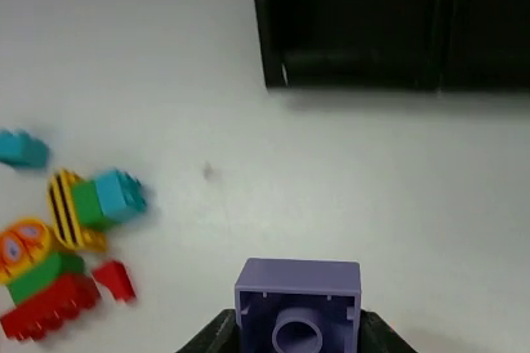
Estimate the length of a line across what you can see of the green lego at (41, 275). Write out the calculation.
Actual size ~ 5.3 cm
Edges: (10, 291), (79, 256)
Apparent size = sqrt((79 - 10)**2 + (291 - 256)**2) = 77 px
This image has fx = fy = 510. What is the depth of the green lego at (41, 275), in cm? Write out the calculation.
Distance = focal length * actual size / apparent size = 510 * 5.3 / 77 = 35.1 cm
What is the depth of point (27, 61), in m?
0.432
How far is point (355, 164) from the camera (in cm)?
36.8
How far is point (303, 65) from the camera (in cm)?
34.3
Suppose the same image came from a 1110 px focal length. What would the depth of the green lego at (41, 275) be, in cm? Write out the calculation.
Distance = focal length * actual size / apparent size = 1110 * 5.3 / 77 = 76.4 cm
